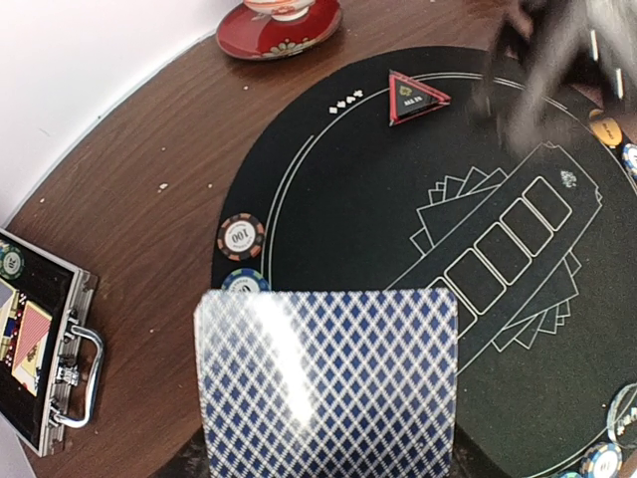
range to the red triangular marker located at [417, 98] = 11.6 inches
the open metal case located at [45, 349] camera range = 9.1 inches
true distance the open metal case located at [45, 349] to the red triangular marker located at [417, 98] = 17.1 inches
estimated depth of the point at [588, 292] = 9.0 inches
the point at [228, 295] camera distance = 2.8 inches
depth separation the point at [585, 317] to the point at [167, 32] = 5.0 inches
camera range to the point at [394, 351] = 2.7 inches
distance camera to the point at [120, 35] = 12.2 inches
